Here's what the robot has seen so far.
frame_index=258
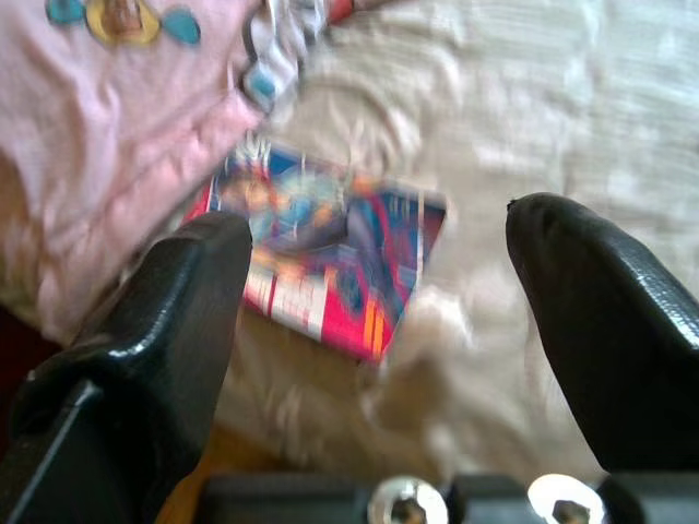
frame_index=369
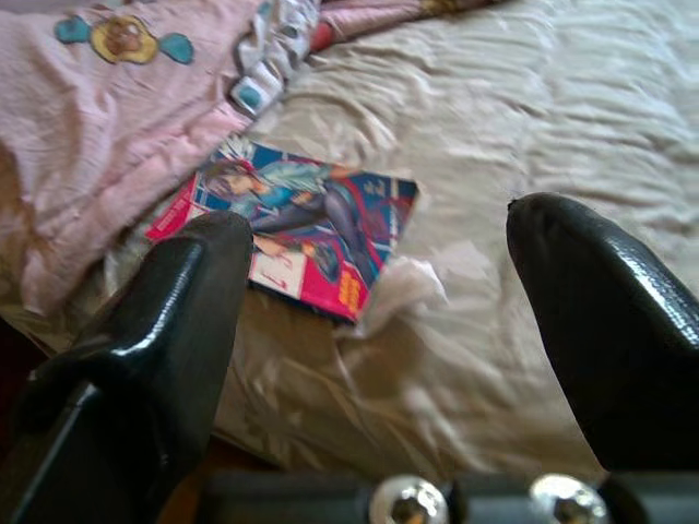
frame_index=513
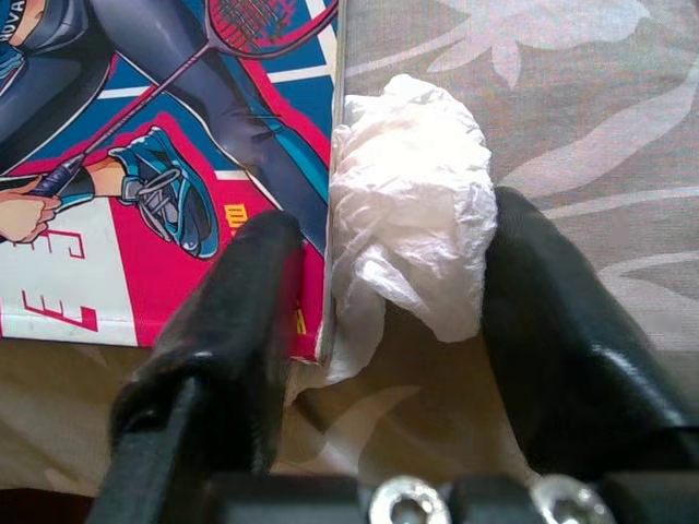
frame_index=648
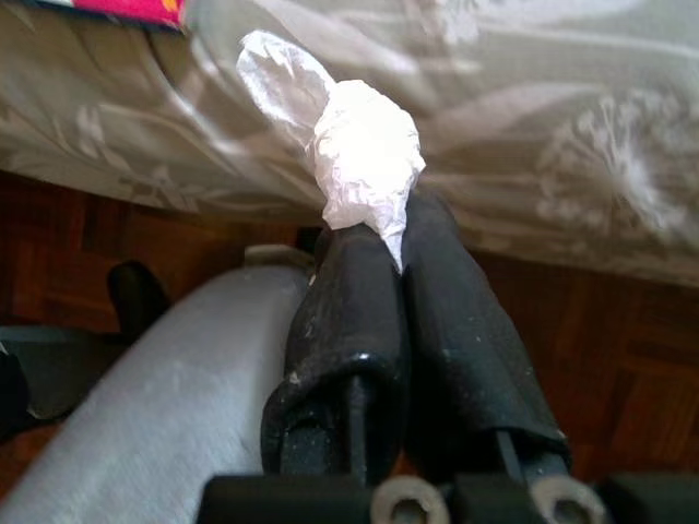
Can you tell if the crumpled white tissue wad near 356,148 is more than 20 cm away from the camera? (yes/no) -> No
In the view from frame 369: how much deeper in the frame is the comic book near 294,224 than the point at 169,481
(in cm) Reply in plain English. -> The depth of the comic book near 294,224 exceeds that of the point at 169,481 by 34.1 cm.
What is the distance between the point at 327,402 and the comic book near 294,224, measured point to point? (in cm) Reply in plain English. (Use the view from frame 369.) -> The real-world distance between the point at 327,402 and the comic book near 294,224 is approximately 16.1 cm.
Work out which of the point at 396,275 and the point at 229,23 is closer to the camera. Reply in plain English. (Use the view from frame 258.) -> In the comparison between the point at 396,275 and the point at 229,23, the closer to the camera is the point at 396,275.
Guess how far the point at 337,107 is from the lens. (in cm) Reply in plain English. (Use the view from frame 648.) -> The camera sees the point at 337,107 at a depth of 9.1 cm.
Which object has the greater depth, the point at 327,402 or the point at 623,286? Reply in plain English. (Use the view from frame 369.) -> Checking the point at 327,402 against the point at 623,286, the farther from the camera turns out to be the point at 327,402.
